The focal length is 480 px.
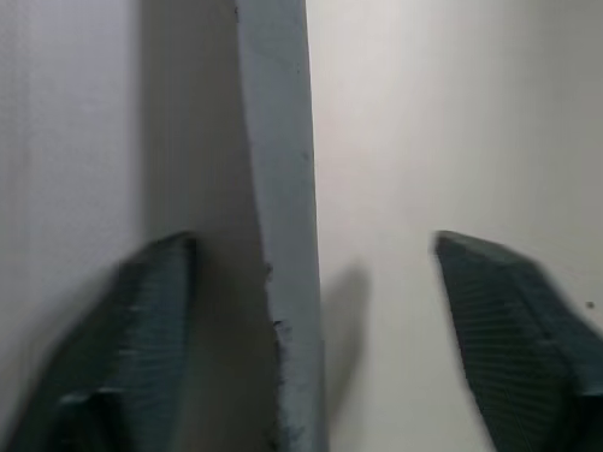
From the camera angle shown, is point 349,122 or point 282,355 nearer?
point 282,355

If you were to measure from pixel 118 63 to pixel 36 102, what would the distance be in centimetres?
2.0

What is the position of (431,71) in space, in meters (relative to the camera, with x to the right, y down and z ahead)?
(0.036, -0.043, 0.131)

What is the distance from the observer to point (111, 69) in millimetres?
103

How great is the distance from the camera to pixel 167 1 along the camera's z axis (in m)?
0.11

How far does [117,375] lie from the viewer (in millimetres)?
60

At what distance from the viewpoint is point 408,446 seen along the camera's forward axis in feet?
0.38

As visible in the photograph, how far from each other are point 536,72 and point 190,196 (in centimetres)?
10.7

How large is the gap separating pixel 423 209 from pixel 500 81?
0.05m

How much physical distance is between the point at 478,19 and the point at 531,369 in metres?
0.11

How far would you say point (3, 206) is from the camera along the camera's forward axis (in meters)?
0.09

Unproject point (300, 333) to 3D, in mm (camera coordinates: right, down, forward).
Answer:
(0, 16, 73)

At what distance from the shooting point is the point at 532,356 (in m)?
0.07

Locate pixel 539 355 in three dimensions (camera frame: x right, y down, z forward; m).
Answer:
(0.032, 0.018, 0.066)

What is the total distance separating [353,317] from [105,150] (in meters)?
0.07

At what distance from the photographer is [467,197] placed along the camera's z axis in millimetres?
129

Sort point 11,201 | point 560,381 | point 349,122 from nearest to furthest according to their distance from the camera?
point 560,381 → point 11,201 → point 349,122

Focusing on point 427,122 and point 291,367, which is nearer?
point 291,367

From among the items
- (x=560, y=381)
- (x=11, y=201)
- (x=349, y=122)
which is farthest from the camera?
(x=349, y=122)

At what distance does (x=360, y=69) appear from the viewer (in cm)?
12.5

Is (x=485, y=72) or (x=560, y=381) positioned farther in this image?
(x=485, y=72)

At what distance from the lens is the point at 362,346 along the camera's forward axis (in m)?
0.12

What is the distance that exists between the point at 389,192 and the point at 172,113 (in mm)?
57
